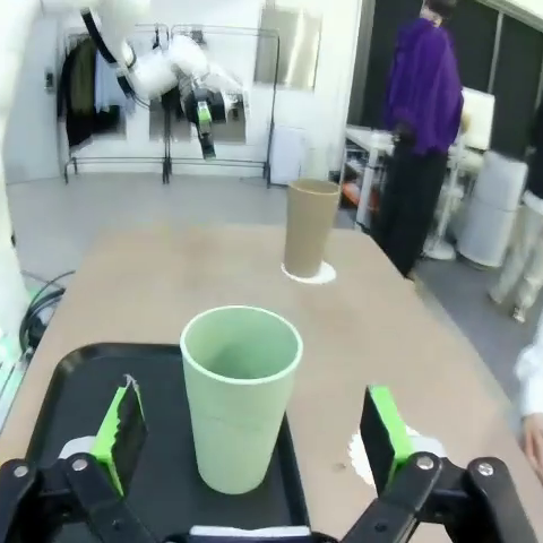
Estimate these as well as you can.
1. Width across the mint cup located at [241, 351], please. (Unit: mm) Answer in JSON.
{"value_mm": 74}
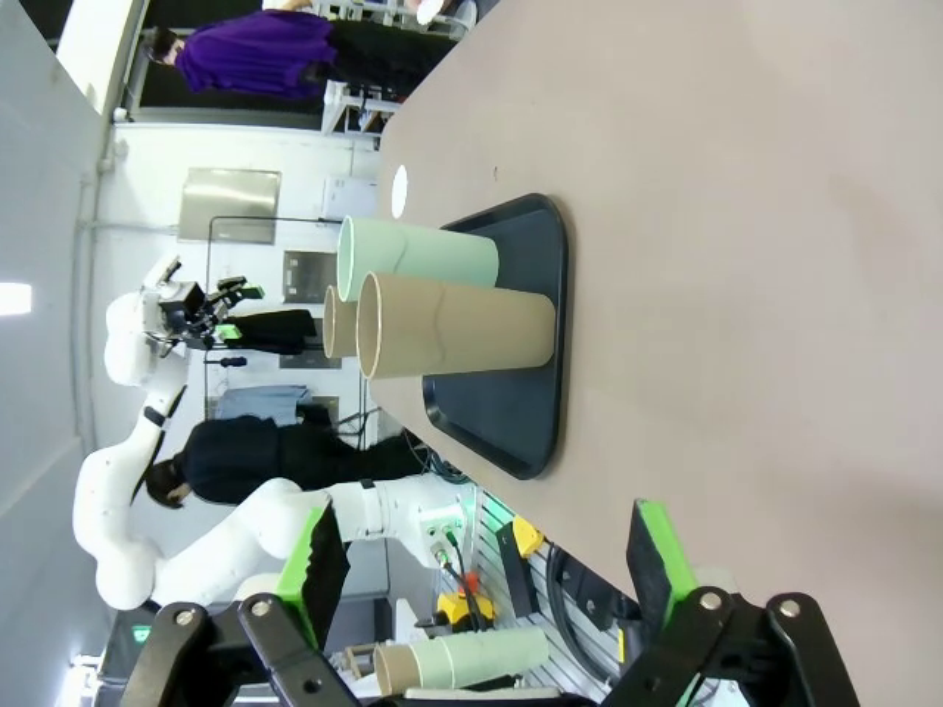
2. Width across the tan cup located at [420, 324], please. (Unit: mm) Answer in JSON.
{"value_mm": 69}
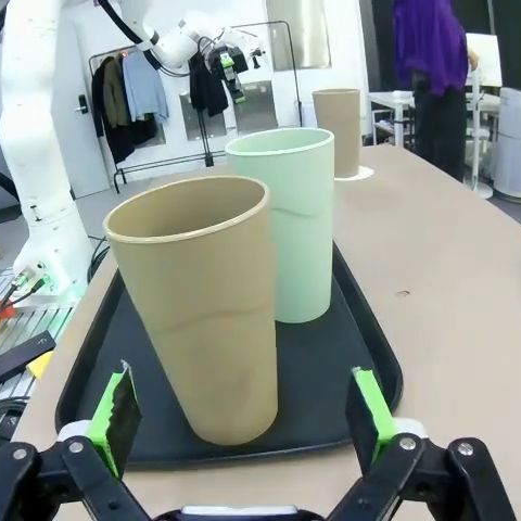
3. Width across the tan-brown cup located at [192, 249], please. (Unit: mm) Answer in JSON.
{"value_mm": 69}
